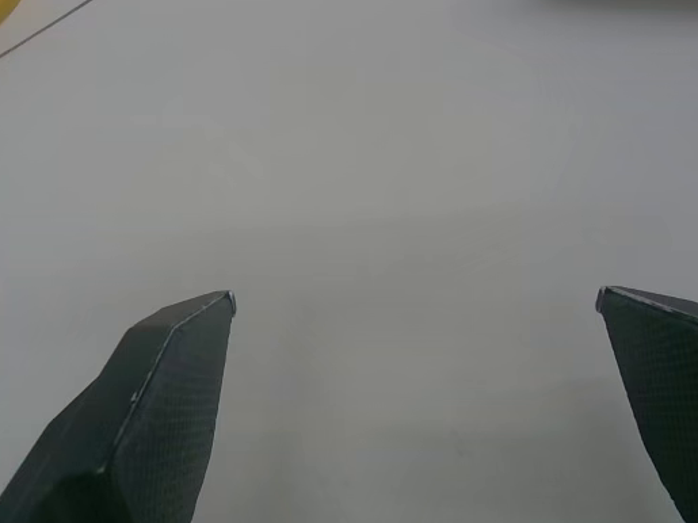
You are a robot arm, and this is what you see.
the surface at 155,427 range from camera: 6.5 centimetres.
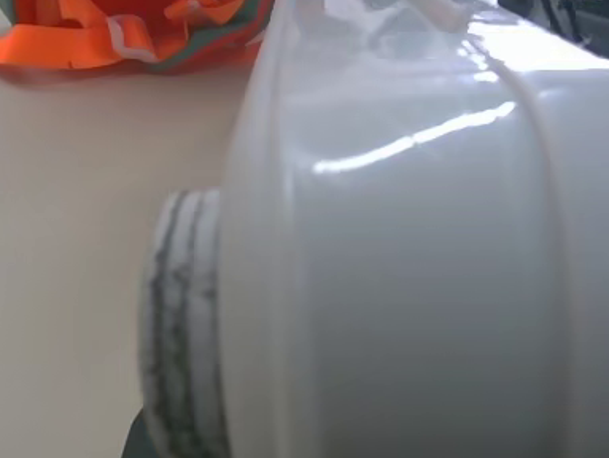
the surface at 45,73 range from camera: 39.3 centimetres.
